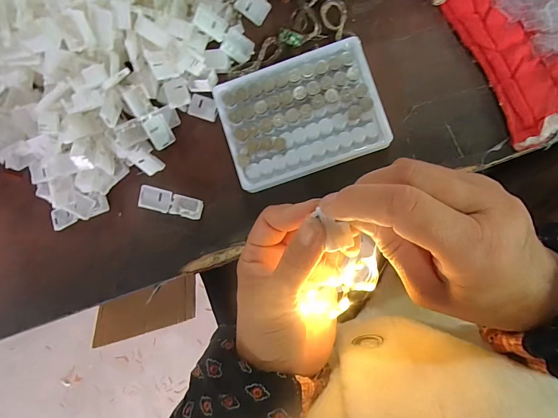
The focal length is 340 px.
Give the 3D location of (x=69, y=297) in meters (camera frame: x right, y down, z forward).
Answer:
(-0.200, 0.085, 0.329)

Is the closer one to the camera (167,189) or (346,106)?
(346,106)

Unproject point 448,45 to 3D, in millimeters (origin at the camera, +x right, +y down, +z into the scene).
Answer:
(149, -144, 291)

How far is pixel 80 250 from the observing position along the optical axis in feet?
1.076

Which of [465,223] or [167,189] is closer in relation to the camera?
[465,223]

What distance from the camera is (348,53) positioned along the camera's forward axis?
28.3cm

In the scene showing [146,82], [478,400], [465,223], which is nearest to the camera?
[465,223]

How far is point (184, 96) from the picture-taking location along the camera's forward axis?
0.302 m

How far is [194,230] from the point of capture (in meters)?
0.317

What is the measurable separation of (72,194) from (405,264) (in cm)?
28.5

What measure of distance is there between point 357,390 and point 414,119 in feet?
0.724

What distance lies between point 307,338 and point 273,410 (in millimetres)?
46

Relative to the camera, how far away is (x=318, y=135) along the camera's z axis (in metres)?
0.284

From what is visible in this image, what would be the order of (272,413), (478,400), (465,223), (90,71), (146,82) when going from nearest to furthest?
(465,223), (478,400), (272,413), (90,71), (146,82)

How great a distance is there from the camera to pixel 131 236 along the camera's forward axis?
32.5 centimetres

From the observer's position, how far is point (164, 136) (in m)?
0.313

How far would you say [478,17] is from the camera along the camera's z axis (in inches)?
11.10

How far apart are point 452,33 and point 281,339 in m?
0.290

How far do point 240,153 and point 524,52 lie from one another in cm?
25.5

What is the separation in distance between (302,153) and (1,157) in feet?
0.878

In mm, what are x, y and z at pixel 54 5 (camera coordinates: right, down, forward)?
(-163, -148, 251)

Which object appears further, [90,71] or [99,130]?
[99,130]

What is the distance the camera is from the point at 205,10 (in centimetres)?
28.7
